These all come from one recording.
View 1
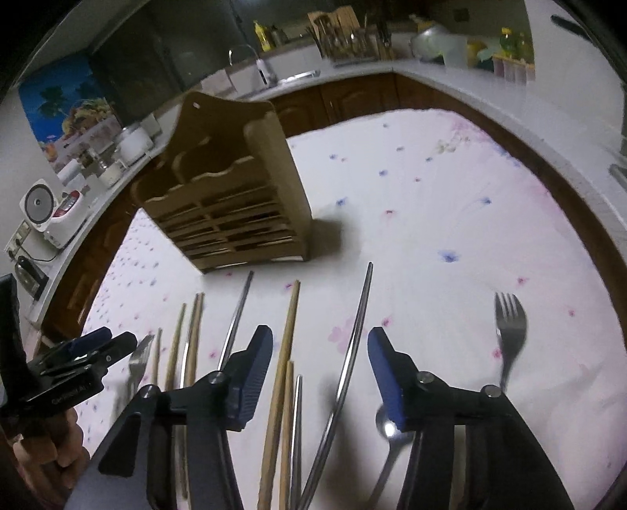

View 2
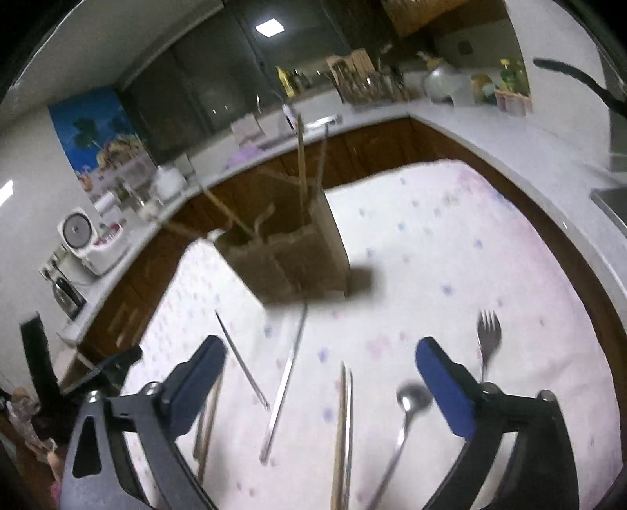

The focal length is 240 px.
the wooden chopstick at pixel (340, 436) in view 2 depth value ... 20 cm
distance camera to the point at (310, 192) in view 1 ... 31 cm
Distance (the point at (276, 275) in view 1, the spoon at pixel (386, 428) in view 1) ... 17 cm
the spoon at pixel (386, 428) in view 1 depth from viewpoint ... 13 cm
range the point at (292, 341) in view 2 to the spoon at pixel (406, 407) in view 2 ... 17 cm
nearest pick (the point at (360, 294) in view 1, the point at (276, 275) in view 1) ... The point at (360, 294) in view 1
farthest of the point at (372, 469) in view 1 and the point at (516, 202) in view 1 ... The point at (516, 202) in view 1
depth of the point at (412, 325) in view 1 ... 17 cm
